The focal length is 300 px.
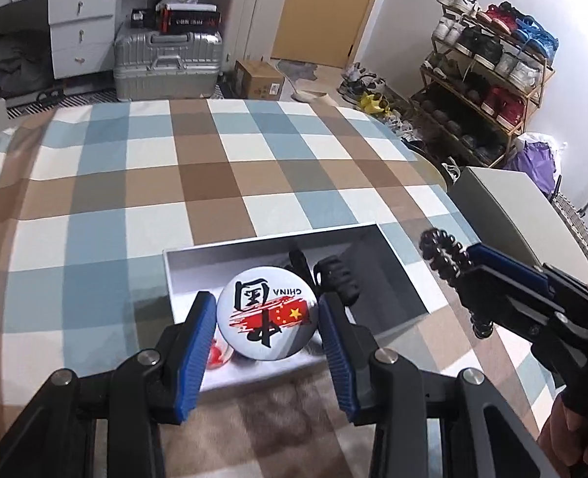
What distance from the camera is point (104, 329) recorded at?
0.642 ft

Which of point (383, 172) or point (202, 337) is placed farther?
point (383, 172)

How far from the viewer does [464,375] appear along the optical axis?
0.230 feet

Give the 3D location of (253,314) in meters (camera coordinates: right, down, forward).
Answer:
(-0.016, 0.031, 0.119)

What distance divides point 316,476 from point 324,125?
493mm

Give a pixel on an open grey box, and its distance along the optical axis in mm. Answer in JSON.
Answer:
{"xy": [189, 265], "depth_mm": 208}

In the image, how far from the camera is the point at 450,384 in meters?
0.072

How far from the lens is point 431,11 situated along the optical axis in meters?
1.415

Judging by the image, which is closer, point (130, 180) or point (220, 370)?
point (220, 370)

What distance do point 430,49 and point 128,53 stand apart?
5.849 ft

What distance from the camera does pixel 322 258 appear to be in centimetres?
26.7

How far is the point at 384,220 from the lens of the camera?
375 millimetres

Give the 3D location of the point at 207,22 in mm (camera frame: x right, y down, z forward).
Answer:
(-343, -904, 980)

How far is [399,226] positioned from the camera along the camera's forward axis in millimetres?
378

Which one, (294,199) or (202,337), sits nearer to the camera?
(202,337)

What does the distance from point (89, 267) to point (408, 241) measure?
0.357 m

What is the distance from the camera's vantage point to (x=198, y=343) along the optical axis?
88 millimetres

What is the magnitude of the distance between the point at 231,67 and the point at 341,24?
3.707 feet

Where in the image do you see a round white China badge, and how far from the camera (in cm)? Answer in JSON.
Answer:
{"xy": [269, 316], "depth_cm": 11.9}
